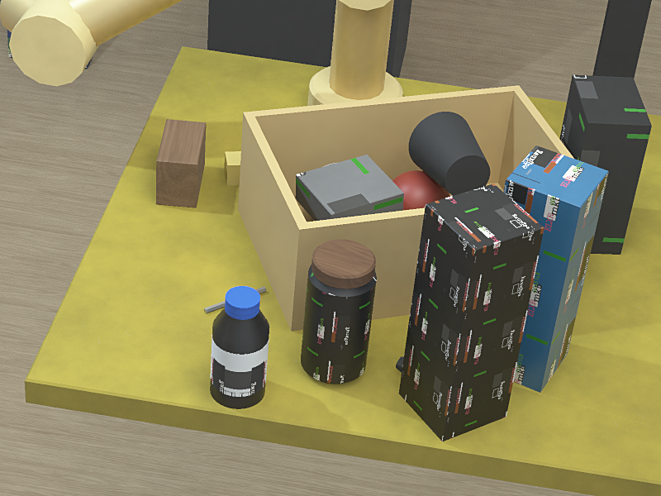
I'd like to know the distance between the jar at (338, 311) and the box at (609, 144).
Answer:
0.35 metres
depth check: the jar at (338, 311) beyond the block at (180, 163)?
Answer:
no
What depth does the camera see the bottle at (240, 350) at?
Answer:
1.31 metres
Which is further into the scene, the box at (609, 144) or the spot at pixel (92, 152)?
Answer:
the spot at pixel (92, 152)
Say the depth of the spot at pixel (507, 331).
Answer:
1.30 metres
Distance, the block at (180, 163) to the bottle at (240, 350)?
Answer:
0.31 metres
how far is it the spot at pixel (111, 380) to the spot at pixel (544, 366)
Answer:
0.39 metres
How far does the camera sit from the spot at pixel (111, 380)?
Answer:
1.37 metres
